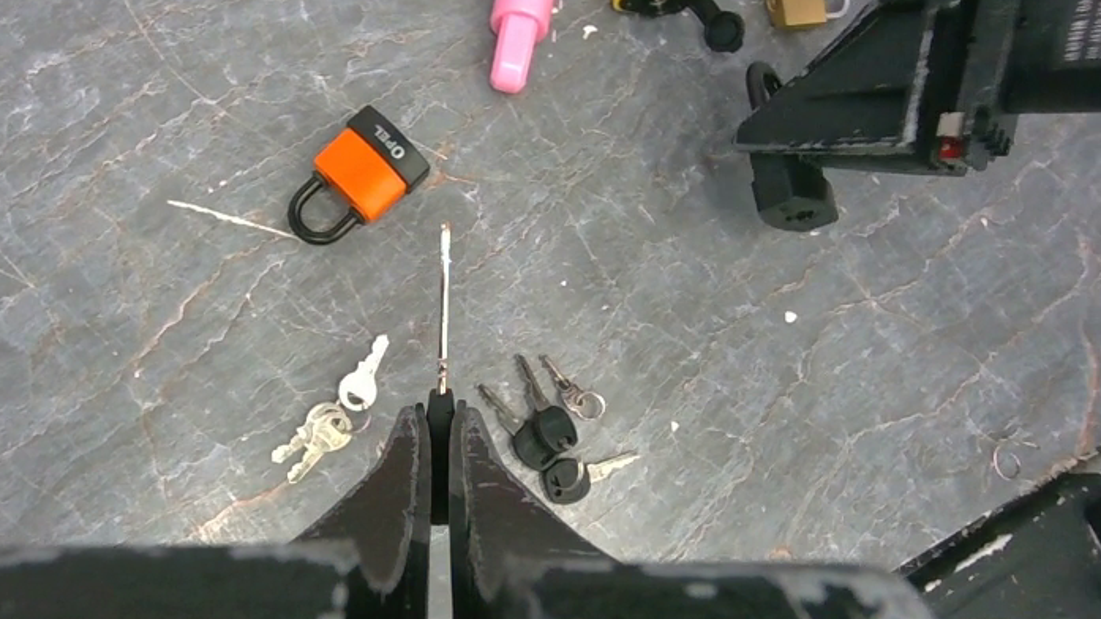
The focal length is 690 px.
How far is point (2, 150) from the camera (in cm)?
33.0
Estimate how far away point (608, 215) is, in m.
0.381
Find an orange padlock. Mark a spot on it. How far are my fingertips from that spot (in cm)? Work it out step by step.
Where the fingertips would meet: pixel (444, 420), depth ≈ 14.9 cm
Orange padlock: pixel (370, 163), depth ≈ 33.9 cm
Ahead = object depth - fingertip depth = 33.9 - 14.9 = 19.0 cm
Right of the fingertips ≈ -3.9 cm
Down from the fingertips ≈ -10.4 cm
Distance = √(ahead² + right² + down²) = √(19.0² + (-3.9)² + (-10.4)²) = 22.0 cm
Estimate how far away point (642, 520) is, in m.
0.355
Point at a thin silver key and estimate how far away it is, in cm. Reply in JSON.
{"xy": [509, 420], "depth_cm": 35.1}
